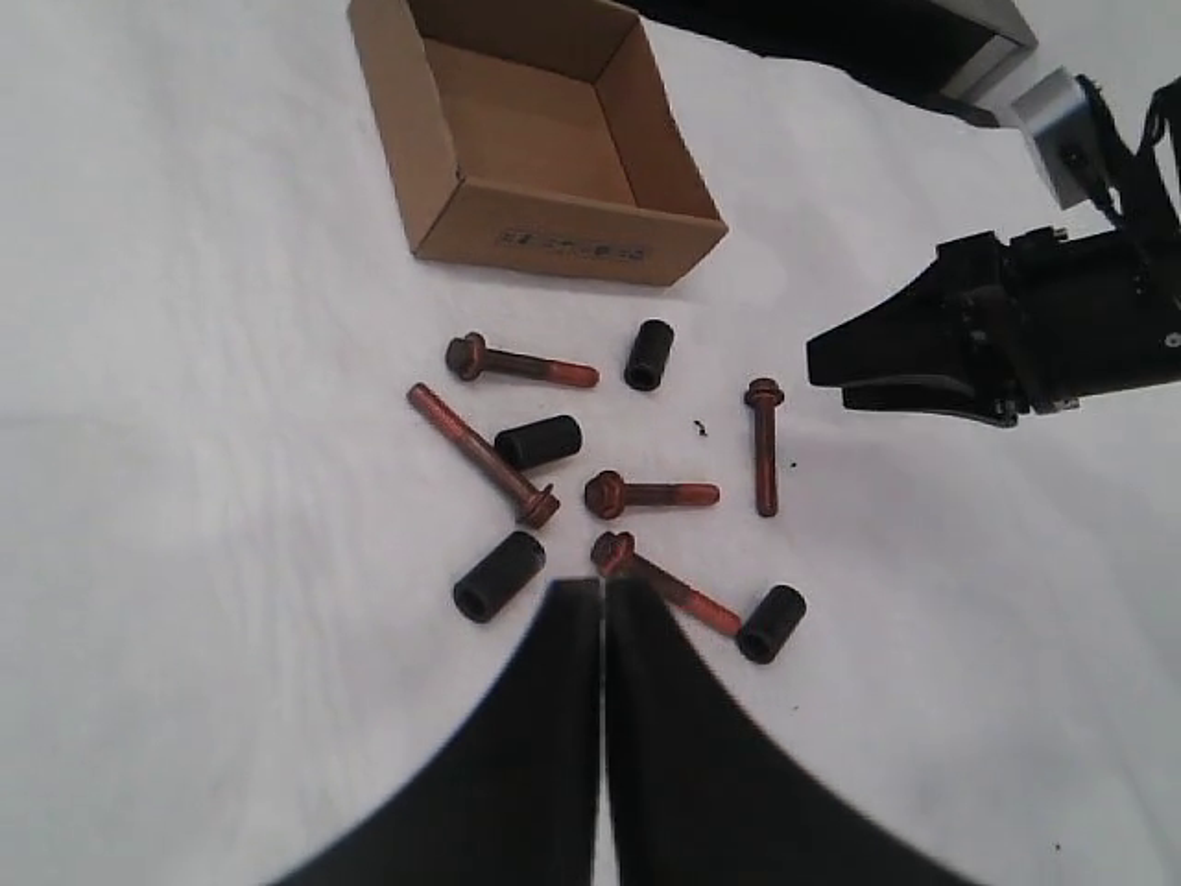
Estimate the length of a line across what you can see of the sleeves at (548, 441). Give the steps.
Real size ≈ 3.5 cm
Edges: (499, 455), (579, 433)
Size in the image = √((579 − 499)² + (455 − 433)²) = 83 px
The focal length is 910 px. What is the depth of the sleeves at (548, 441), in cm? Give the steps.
Distance = focal length × real size ÷ size in the image = 910 × 3.5 ÷ 83 = 38.4 cm
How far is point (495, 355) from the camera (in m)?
0.372
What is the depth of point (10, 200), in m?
0.307
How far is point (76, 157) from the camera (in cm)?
32.7
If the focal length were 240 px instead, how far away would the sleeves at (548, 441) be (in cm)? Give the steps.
Distance = focal length × real size ÷ size in the image = 240 × 3.5 ÷ 83 = 10.1 cm
